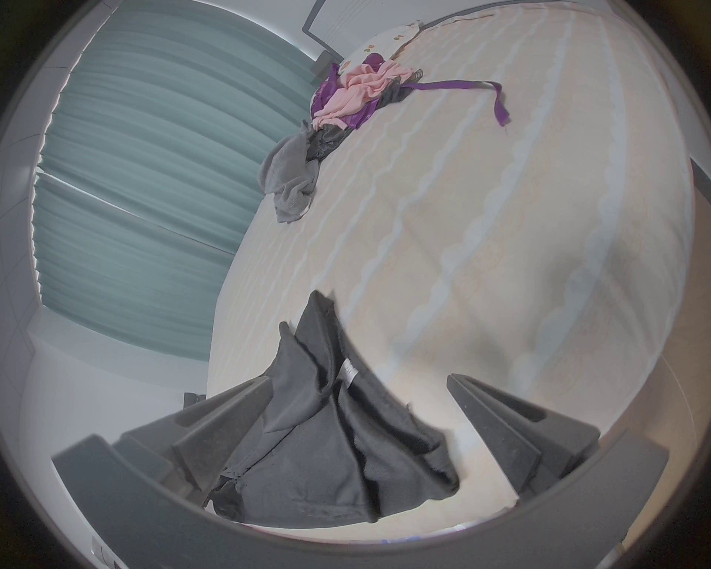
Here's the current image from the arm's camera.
point (192,337) depth (from camera) (cm): 180.1
point (426,267) compared to point (373,173), nearer: point (426,267)
point (388,399) z-depth (cm): 13.0
farther from viewpoint point (251,213) vs point (287,258): point (251,213)
true distance point (251,213) to point (321,309) (cm): 160.0
direct distance point (192,337)–point (287,258) (cm): 239.0
distance between point (426,267) and point (388,399) (cm): 10.5
point (321,309) depth value (cm): 20.3
